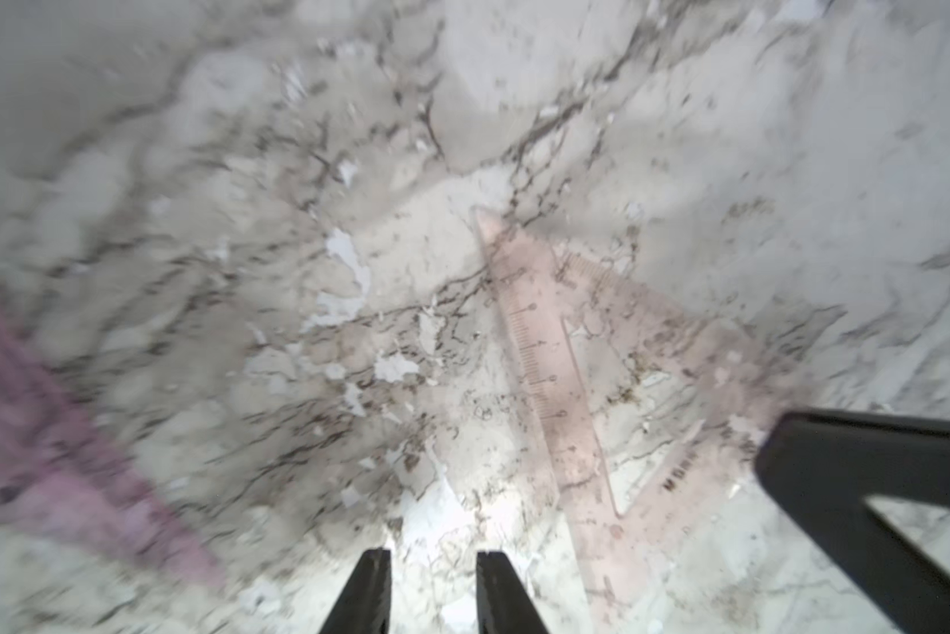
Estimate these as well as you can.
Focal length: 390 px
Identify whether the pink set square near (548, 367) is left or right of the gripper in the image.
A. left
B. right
B
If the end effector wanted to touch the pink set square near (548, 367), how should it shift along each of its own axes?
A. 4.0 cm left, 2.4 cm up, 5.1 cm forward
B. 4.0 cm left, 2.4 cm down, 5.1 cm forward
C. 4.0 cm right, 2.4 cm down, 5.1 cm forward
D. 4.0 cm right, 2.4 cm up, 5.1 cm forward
D
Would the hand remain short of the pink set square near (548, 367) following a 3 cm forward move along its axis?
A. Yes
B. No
A
